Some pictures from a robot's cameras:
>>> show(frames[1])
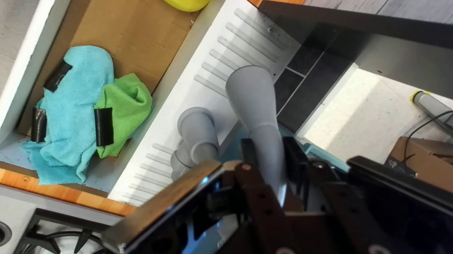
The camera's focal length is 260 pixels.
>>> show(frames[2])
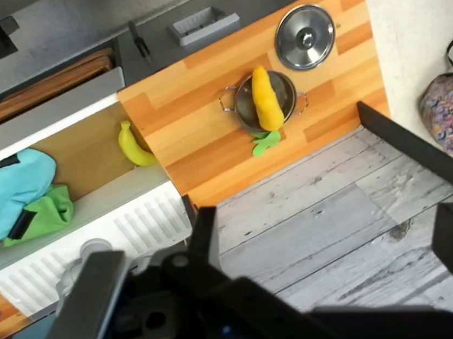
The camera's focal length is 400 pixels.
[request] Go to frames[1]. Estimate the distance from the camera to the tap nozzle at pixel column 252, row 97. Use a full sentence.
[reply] Looking through the camera, the tap nozzle at pixel column 252, row 97 is about 176 mm away.
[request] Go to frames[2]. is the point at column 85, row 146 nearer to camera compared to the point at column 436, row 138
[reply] Yep
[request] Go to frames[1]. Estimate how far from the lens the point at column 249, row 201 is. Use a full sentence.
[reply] The range from the camera to the point at column 249, row 201 is 95 mm.
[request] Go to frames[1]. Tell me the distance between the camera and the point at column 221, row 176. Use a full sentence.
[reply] Relative to the camera, the point at column 221, row 176 sits at a depth of 114 mm.
